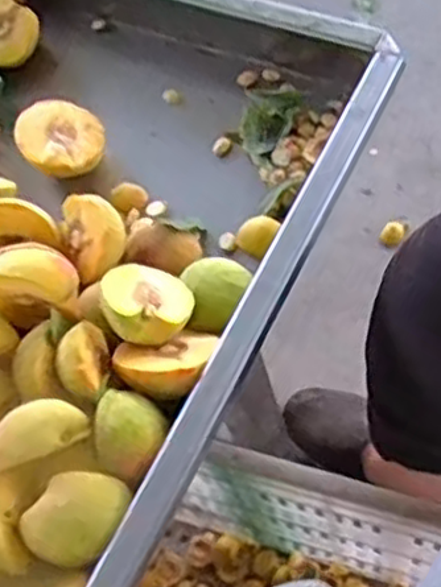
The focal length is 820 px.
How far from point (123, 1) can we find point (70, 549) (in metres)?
0.49

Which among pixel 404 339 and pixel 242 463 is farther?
pixel 242 463

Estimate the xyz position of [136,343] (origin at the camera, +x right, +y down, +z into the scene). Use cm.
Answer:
(-5.3, 3.3, 54.5)

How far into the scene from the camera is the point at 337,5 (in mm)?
1400

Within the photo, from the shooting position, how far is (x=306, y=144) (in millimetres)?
653

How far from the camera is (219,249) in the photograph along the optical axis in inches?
24.81

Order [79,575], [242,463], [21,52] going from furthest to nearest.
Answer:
[21,52] → [242,463] → [79,575]

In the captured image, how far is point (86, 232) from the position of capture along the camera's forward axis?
1.964ft

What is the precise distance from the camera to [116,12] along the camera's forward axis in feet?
2.52

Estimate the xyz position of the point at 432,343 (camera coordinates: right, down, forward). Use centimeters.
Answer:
(12.9, 3.0, 48.4)

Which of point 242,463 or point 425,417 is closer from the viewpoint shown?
point 425,417

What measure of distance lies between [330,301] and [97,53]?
1.321 feet

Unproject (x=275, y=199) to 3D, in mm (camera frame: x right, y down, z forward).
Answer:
(43, -72, 635)

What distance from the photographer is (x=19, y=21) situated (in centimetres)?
75.1

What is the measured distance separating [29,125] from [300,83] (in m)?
0.22

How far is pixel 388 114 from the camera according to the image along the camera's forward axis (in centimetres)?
116.3

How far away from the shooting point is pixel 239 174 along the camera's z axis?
740 mm

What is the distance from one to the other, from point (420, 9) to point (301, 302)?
1.962ft

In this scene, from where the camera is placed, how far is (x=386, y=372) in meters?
0.58

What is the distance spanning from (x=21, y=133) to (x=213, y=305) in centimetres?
22.5

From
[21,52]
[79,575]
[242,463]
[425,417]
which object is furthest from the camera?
[21,52]

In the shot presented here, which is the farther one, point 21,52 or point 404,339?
point 21,52

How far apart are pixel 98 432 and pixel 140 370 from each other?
46mm
